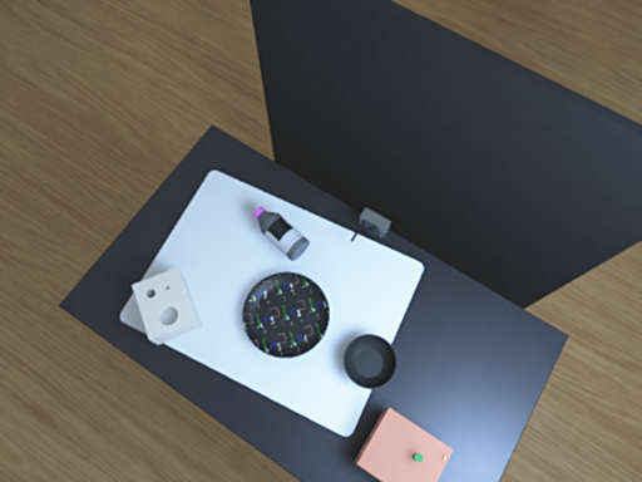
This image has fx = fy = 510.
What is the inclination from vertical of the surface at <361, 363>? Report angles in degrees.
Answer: 88°
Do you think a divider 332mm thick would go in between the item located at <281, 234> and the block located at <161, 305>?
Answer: no
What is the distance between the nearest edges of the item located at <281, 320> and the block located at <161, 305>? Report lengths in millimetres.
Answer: 88mm
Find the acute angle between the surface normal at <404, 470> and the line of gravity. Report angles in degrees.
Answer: 0°
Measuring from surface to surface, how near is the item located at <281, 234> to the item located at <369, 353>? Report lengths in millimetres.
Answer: 217mm
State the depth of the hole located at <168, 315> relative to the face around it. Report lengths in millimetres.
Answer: 15mm
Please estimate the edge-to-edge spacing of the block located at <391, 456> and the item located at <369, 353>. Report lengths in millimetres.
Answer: 40mm
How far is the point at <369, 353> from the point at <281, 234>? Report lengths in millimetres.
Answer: 314mm
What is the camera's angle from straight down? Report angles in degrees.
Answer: 20°
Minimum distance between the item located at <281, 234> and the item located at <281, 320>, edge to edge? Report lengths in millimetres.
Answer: 24mm
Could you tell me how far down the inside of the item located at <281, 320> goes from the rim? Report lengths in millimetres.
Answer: 15mm
